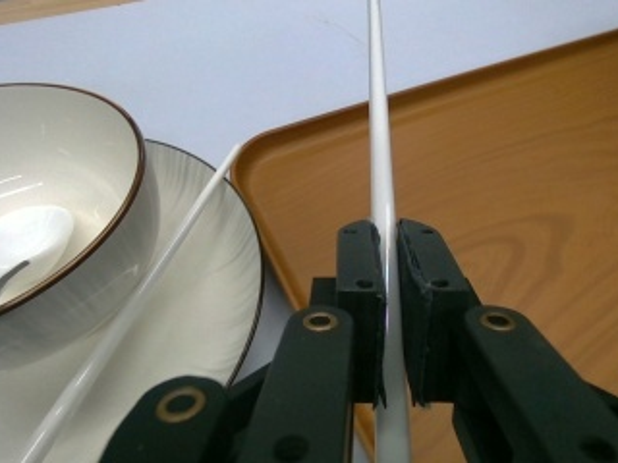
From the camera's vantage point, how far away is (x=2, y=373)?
175 millimetres

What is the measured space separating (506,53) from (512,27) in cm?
4.3

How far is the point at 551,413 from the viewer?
0.049 meters

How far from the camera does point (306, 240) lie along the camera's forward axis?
0.699 ft

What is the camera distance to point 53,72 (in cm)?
30.9

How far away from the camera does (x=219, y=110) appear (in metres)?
0.280

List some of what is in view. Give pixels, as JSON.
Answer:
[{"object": "white chopstick", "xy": [377, 145]}]

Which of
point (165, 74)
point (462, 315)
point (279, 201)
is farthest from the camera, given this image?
point (165, 74)

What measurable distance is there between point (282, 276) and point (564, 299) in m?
0.133

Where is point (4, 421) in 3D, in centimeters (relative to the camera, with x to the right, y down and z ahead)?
(-11.3, 7.1, 16.4)

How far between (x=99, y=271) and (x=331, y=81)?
219 millimetres

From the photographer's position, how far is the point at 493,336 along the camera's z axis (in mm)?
64

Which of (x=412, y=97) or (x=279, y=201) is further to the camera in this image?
(x=412, y=97)

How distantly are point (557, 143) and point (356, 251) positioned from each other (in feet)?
0.749

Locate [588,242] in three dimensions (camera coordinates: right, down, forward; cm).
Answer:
(14.7, 0.6, 20.8)

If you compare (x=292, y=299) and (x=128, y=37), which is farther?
(x=128, y=37)

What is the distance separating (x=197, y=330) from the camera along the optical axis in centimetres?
18.0

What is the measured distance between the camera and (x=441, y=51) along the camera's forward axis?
32.3 cm
